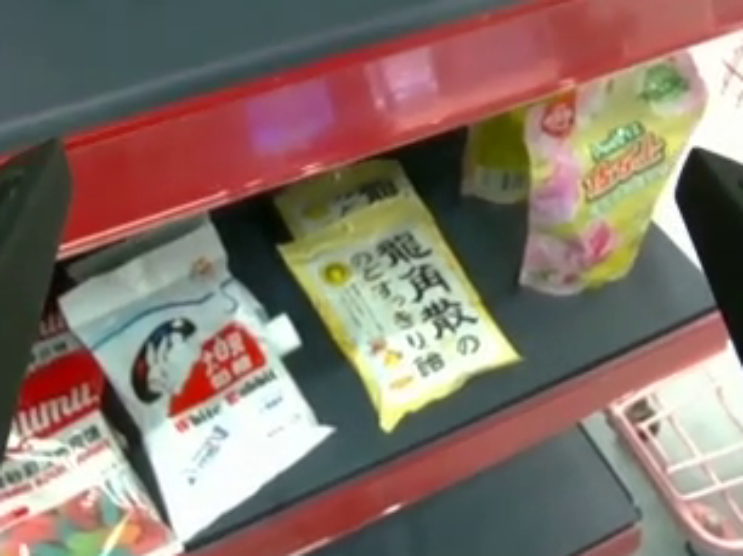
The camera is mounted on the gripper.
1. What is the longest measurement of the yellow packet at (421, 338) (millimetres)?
186
